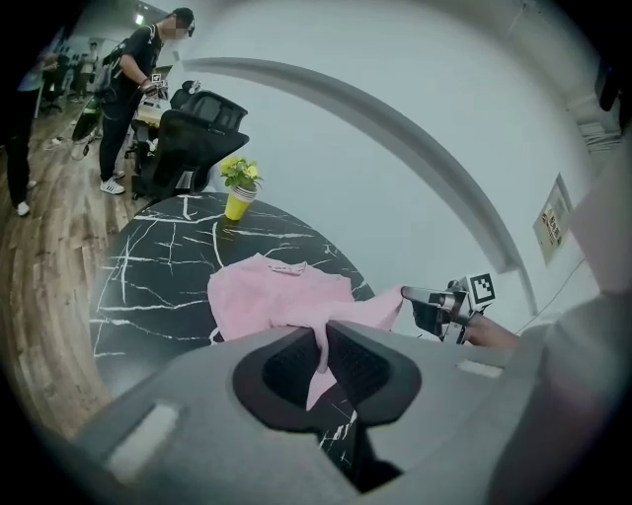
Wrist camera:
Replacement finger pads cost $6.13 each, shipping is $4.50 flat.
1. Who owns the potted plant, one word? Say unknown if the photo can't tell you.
Unknown
2. What's the camera's distance to pixel (318, 142)?
Around 0.876 m
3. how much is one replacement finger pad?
One replacement finger pad costs $6.13.
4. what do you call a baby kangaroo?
A joey
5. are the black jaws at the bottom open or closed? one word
Closed
6. What depth would a depth sensor at the camera report for the potted plant seen at (239, 189)?
Around 0.339 m
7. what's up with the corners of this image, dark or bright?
Dark, fisheye-style vignetting
